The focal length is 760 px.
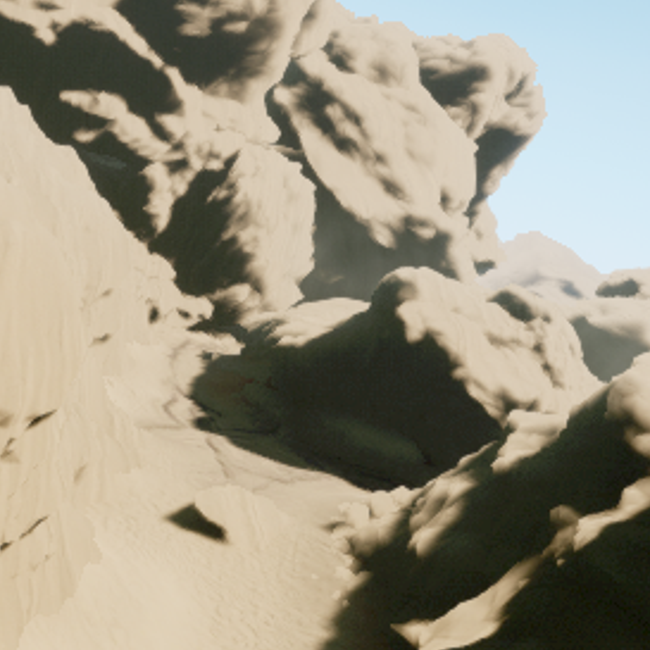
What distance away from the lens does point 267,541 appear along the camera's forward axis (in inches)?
1210

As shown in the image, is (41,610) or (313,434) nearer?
(41,610)

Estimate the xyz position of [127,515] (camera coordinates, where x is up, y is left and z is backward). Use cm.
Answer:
(-687, 739, -2926)

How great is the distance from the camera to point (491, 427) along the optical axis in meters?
42.4

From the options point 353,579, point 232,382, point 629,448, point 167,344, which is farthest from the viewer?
point 167,344

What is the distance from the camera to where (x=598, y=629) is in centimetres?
1915

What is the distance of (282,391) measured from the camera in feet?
158

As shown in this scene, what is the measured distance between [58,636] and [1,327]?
27.0 ft

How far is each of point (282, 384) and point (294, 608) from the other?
21.7 meters

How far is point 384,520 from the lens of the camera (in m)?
31.5

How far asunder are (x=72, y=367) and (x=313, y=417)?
1094 inches

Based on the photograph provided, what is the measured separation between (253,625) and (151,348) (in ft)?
102

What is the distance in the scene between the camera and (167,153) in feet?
199

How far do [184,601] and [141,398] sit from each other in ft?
66.0

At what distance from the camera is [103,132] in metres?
59.8

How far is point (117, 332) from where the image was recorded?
47.4 m

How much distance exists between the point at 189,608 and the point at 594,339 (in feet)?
214

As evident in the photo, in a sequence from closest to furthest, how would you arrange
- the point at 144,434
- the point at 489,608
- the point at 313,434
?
1. the point at 489,608
2. the point at 144,434
3. the point at 313,434

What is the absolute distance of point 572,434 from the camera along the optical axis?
27994mm

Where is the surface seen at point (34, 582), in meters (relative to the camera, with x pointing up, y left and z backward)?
(-6.26, 7.27, -19.80)

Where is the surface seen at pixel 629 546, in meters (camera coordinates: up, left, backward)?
(-5.63, -7.95, -21.04)

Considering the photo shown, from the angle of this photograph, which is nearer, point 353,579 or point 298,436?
point 353,579

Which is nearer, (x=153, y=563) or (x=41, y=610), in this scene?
(x=41, y=610)
